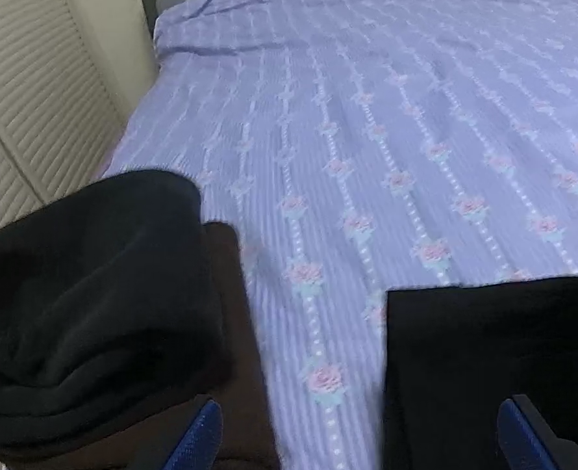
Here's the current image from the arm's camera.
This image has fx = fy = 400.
Along the viewing direction, how far away is the folded black fleece garment near column 84, row 306 (centimeters)? No need to be exact. 20 centimeters.
